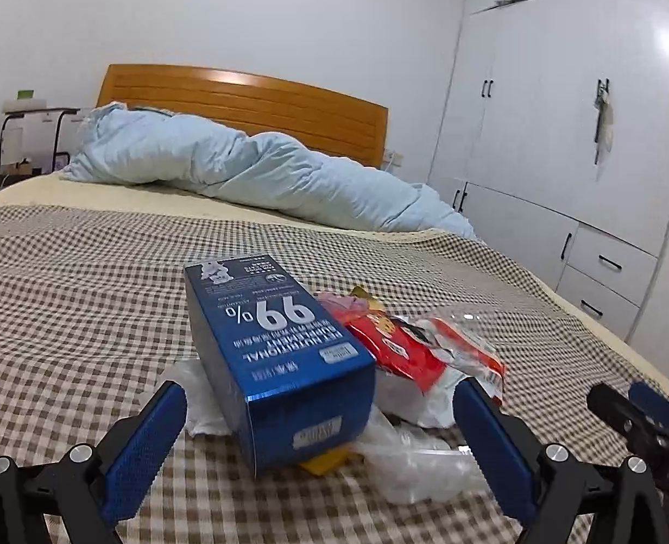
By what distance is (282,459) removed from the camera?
0.130m

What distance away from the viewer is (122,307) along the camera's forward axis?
0.969 feet

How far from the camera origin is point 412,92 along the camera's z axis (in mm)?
1997

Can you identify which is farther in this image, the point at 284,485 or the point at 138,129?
the point at 138,129

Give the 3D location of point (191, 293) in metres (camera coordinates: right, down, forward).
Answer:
(-0.077, 0.011, 0.168)

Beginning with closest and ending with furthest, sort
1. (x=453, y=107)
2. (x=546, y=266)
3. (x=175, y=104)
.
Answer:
(x=546, y=266) < (x=175, y=104) < (x=453, y=107)

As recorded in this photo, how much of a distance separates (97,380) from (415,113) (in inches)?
91.44

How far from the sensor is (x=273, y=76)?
1697 mm

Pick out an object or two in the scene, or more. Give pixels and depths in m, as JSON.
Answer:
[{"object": "blue carton", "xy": [267, 359], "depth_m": 0.126}]

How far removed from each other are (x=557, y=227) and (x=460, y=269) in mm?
868

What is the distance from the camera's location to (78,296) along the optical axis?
285 mm

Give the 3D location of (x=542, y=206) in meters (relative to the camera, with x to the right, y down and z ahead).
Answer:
(0.989, -0.321, 1.346)

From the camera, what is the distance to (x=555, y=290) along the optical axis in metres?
1.247

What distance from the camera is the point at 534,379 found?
36.3cm

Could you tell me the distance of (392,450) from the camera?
16.2 centimetres

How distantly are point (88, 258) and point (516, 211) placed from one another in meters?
1.727

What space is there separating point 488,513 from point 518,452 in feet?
0.517

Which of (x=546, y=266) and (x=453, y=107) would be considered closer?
(x=546, y=266)
